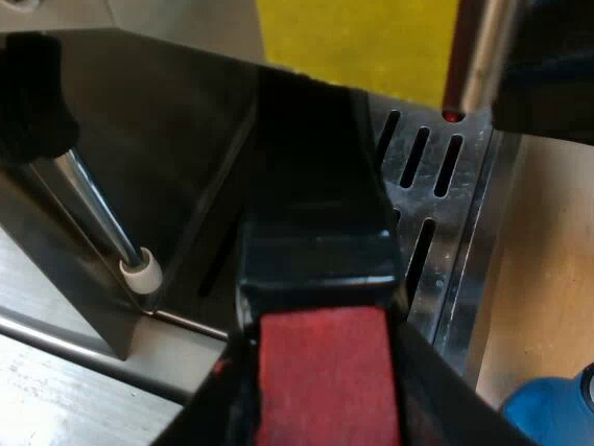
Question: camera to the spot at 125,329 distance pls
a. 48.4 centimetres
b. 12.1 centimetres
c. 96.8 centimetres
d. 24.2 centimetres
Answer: d

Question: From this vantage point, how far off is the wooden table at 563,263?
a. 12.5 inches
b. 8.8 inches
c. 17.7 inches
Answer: a

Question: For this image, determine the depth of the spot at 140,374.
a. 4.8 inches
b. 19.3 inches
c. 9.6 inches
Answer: c

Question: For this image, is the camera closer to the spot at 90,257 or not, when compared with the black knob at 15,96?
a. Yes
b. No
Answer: b

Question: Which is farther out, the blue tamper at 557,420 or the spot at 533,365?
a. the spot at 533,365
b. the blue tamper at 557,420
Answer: a

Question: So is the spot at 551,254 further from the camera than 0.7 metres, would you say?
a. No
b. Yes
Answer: a

